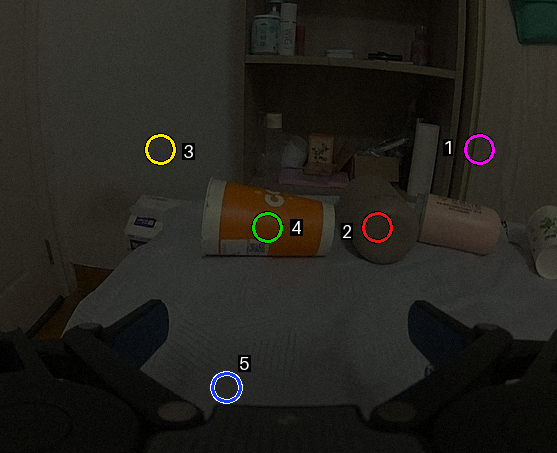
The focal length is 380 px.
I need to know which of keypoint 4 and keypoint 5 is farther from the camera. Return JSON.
{"answer": "keypoint 4"}

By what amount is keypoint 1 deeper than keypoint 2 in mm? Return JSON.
{"answer_mm": 316}

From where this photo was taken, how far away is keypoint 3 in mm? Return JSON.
{"answer_mm": 1255}

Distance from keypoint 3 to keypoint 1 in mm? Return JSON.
{"answer_mm": 1014}

